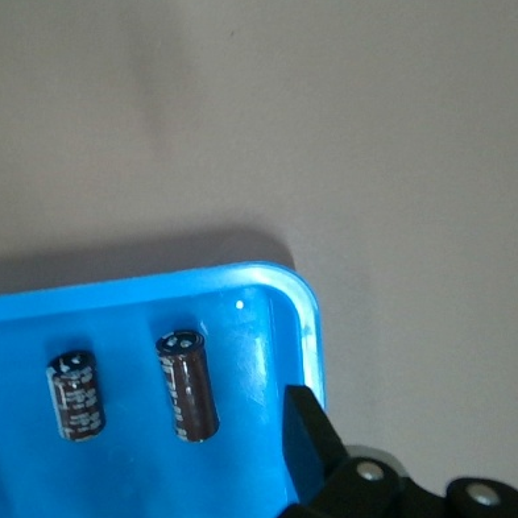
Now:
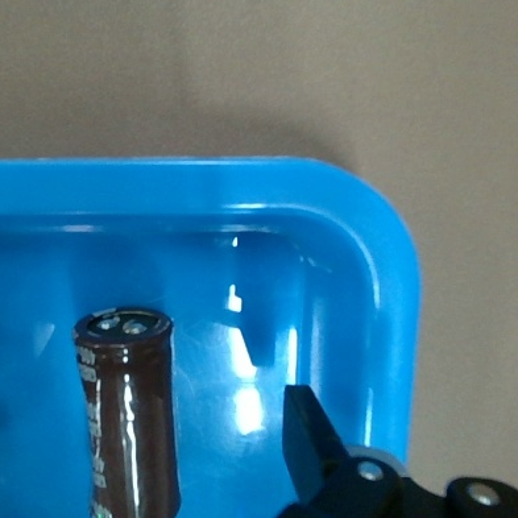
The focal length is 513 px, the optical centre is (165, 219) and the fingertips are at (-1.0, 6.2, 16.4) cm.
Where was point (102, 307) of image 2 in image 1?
[166, 333]
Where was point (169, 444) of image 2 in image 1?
[210, 397]
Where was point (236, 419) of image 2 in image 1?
[242, 378]
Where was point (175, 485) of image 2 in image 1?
[216, 415]
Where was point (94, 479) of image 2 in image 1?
[175, 417]
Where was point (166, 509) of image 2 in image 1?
[213, 426]
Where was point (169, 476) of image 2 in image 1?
[212, 412]
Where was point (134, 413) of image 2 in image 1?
[192, 385]
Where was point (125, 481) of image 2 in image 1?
[192, 416]
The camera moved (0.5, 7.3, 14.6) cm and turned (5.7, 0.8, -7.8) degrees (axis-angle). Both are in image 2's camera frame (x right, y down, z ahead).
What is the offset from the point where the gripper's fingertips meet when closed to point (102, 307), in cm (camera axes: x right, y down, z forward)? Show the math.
In image 1: (166, 333)
Lens distortion: small
Corrected for the turn = (166, 333) rotated by (-5.7, -0.8, 7.8) degrees = (139, 386)
Shift in y = 386 - 307 = 79 px
Pixels from centre = 386 - 219 = 167 px
Depth = (focal length × move down - pixels from centre × move ahead) / shift = (513 × 7.3 - 167 × 14.6) / 79 = (3744.9 - 2438.2) / 79 = 1306.7 / 79 = 16.5 cm
Right of the camera = (x - centre x) × depth / focal length = (102 - 165) × 16.5 / 513 = -2.0 cm
Down from the camera = (y - centre y) × depth / focal length = (307 - 219) × 16.5 / 513 = 2.8 cm
From the fingertips = (right, down, depth) - fingertips = (-2.0, 2.8, 16.5) - (-1.0, 6.2, 16.4) = (-1.0, -3.4, 0.1) cm
Between the fingers? no
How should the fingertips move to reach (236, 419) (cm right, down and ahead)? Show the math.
In image 1: (242, 378)
Lens distortion: small
Corrected for the turn = (242, 378) rotated by (-5.7, -0.8, 7.8) degrees = (211, 444)
Shift in x = 211 - 236 = -25 px
Pixels from centre = 211 - 165 = 46 px
Depth = (focal length × move right - pixels from centre × move ahead) / shift = (513 × 0.5 - 46 × 14.6) / (-25) = (256.5 - 671.6) / (-25) = -415.1 / (-25) = 16.6 cm
Right of the camera = (x - centre x) × depth / focal length = (236 - 165) × 16.6 / 513 = 2.3 cm
Down from the camera = (y - centre y) × depth / focal length = (419 - 219) × 16.6 / 513 = 6.5 cm
From the fingertips = (right, down, depth) - fingertips = (2.3, 6.5, 16.6) - (-1.0, 6.2, 16.4) = (3.3, 0.3, 0.2) cm
Between the fingers? maybe
